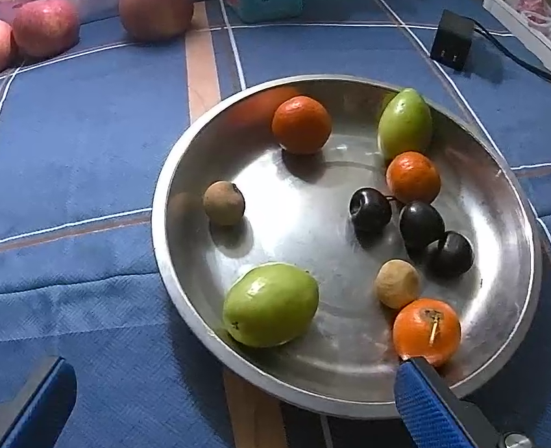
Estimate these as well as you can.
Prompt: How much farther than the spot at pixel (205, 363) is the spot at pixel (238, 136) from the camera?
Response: approx. 7.2 centimeters

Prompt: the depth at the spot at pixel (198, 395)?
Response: approx. 18.6 centimeters

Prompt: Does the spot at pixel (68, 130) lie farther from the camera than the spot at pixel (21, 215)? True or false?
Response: true

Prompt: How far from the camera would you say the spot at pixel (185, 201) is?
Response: approx. 22.9 centimeters

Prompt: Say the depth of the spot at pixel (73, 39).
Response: approx. 36.3 centimeters

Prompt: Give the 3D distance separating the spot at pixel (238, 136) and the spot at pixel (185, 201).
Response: approx. 6.6 centimeters

